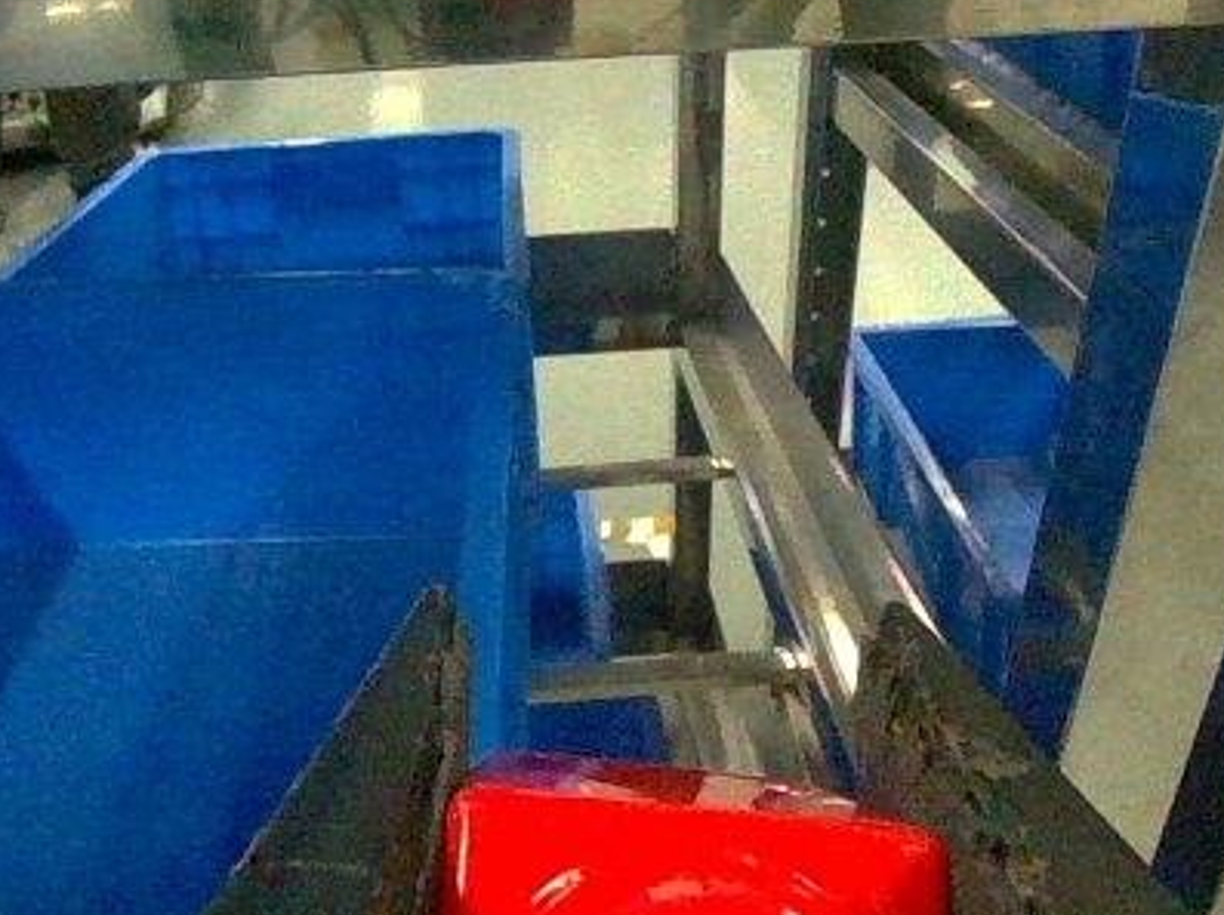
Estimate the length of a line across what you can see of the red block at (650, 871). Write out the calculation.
Real span ~ 2.9 cm
Edges: (445, 871), (948, 871)
Span in pixels = 948 - 445 = 503 px
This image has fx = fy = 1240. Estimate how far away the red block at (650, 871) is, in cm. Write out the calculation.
Distance = focal length * real span / span in pixels = 1240 * 2.9 / 503 = 7.1 cm
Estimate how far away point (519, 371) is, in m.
0.58
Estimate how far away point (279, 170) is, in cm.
103.0
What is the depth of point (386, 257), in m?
1.03
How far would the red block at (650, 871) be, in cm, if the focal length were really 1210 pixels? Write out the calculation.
Distance = focal length * real span / span in pixels = 1210 * 2.9 / 503 = 7.0 cm
